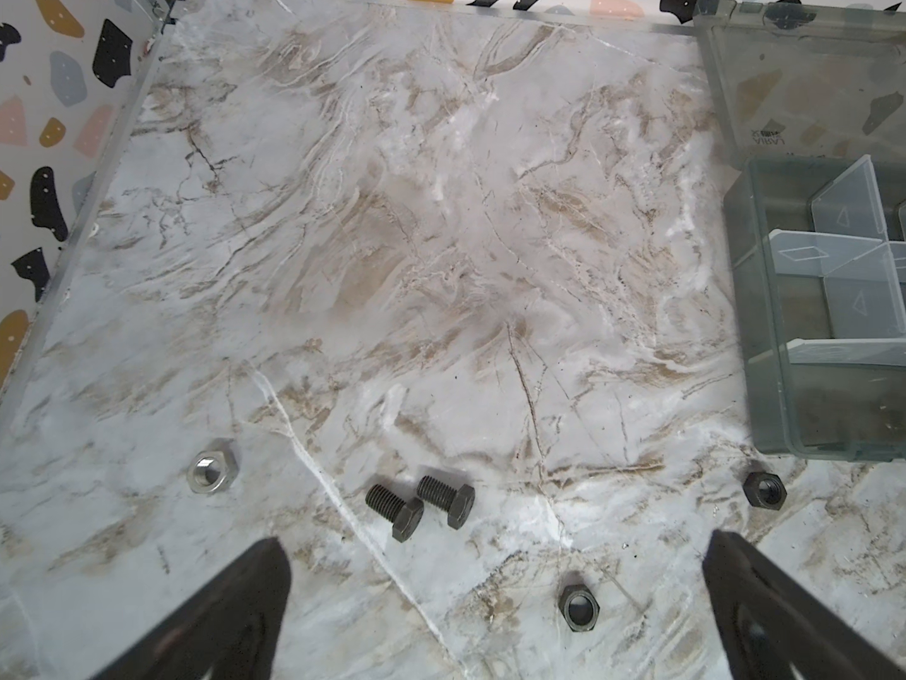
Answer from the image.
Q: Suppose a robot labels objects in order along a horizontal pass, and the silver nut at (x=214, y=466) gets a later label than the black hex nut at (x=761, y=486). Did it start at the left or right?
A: right
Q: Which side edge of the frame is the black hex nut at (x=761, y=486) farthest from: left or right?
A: left
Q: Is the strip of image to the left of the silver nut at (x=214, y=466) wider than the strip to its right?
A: no
